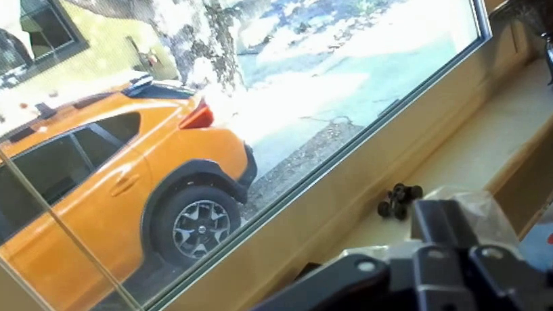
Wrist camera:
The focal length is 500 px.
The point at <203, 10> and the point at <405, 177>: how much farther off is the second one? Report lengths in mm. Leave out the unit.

77

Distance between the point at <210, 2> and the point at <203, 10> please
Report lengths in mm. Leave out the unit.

8

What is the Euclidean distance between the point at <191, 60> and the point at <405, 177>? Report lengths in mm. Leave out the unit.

219

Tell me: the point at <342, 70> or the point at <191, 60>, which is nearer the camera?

point at <191, 60>

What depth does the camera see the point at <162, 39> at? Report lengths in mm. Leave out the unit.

369

